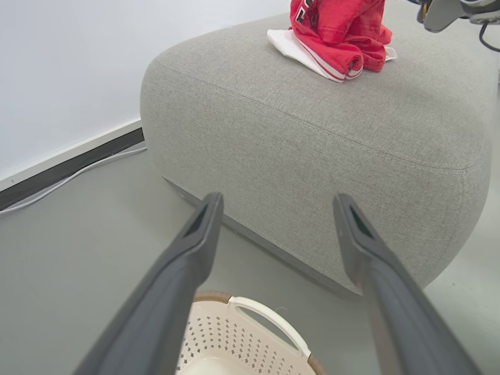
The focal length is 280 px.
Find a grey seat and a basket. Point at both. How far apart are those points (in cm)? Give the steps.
Grey seat: pixel (277, 136), depth: about 34.1 cm
Basket: pixel (239, 362), depth: about 39.8 cm
Gap in the image plane: about 32.3 cm
Depth gap = 39.8 - 34.1 = 5.7 cm
Distance = sqrt(gap in the image plane^2 + depth gap^2) = sqrt(32.3^2 + 5.7^2) = 32.8 cm
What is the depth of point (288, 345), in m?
0.317
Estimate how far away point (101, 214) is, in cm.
58.4
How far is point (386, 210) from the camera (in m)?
0.303
